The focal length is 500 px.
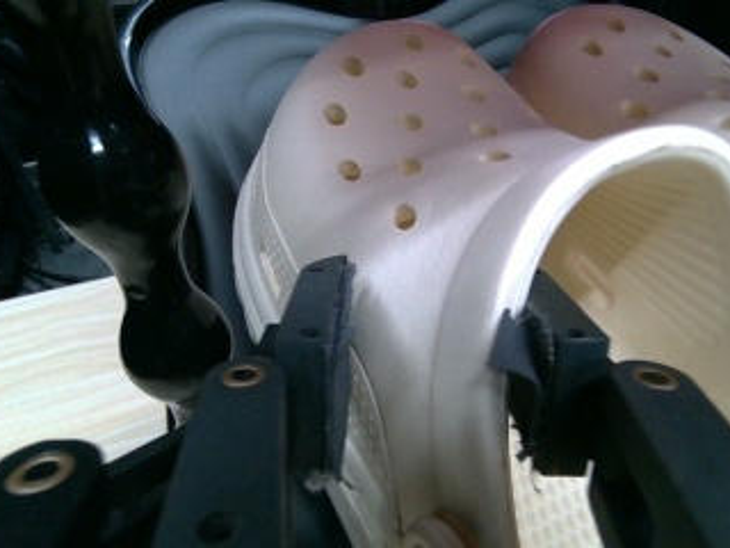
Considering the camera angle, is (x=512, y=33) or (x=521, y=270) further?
(x=512, y=33)

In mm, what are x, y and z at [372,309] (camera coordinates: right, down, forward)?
(2, 7, 96)

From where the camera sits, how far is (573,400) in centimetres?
7.4

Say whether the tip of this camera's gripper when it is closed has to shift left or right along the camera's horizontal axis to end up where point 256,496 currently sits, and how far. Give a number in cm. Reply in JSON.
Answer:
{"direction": "left", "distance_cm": 2.4}

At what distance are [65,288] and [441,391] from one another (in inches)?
16.82

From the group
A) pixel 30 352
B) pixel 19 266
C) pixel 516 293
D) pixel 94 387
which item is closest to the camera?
pixel 516 293

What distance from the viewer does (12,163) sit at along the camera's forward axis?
118.6 cm

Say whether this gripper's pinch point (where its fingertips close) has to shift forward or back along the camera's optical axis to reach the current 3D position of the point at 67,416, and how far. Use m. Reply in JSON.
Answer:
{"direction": "forward", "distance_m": 0.202}

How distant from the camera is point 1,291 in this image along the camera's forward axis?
1.314 metres

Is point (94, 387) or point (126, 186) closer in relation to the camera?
point (126, 186)

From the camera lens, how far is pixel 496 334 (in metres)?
0.081

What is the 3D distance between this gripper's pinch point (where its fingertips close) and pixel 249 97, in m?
0.168

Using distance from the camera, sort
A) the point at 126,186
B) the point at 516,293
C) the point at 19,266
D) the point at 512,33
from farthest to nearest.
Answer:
the point at 19,266 → the point at 512,33 → the point at 516,293 → the point at 126,186

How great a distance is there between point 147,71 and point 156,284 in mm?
203

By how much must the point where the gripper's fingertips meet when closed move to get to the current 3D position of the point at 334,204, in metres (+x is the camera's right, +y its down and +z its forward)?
(-0.021, -0.026, 0.019)

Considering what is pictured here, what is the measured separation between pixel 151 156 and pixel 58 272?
153.3 cm

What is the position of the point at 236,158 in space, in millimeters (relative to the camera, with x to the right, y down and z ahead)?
(-58, -52, 225)

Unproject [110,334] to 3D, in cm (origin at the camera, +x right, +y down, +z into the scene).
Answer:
(-18.9, 4.5, 37.3)

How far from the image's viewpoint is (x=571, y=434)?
7.6cm

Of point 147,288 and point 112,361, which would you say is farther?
point 112,361

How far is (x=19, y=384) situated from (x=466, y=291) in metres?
0.361

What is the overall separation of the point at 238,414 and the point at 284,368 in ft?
0.040

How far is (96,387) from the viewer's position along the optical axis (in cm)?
33.3

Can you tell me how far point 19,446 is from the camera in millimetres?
300

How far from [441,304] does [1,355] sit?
1.279ft

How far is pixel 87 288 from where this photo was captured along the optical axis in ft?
1.375

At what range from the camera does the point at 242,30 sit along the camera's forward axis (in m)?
0.251
